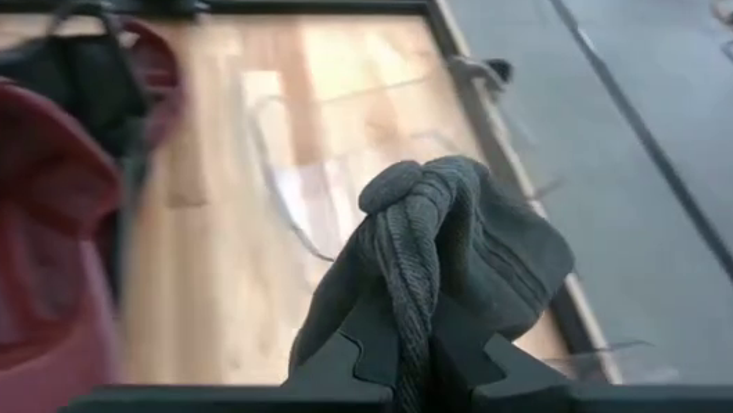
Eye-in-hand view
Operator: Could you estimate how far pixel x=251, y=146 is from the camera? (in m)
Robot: 0.488 m.
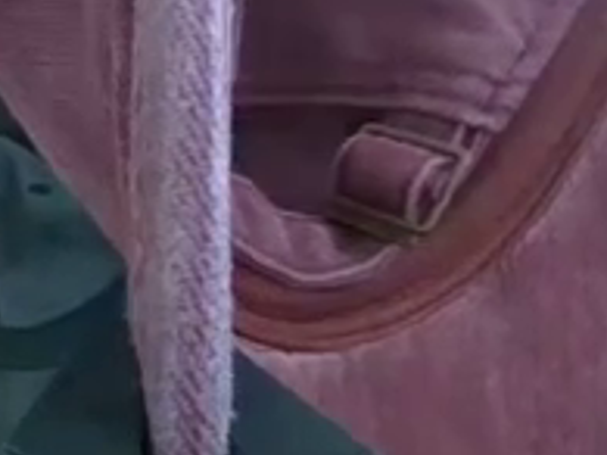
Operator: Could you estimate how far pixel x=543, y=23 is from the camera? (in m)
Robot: 0.180 m.
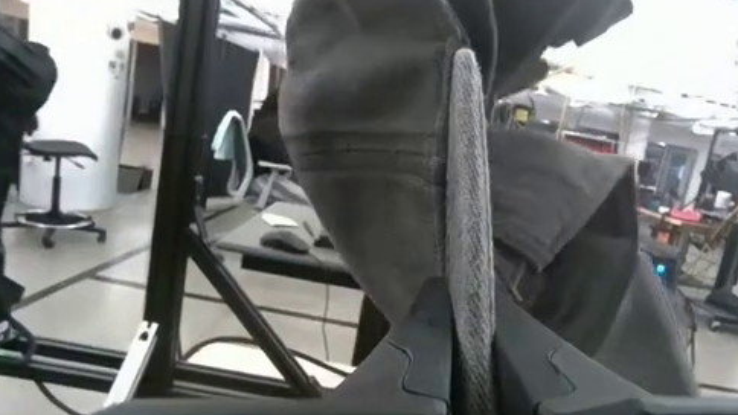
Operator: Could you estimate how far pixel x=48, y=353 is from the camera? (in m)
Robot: 0.698 m.
